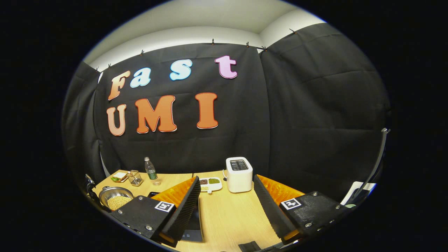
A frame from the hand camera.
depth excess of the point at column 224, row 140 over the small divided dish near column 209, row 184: 13 in
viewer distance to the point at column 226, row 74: 35 in
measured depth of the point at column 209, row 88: 34 in
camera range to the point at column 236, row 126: 37 in
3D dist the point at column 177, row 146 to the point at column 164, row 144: 4 in
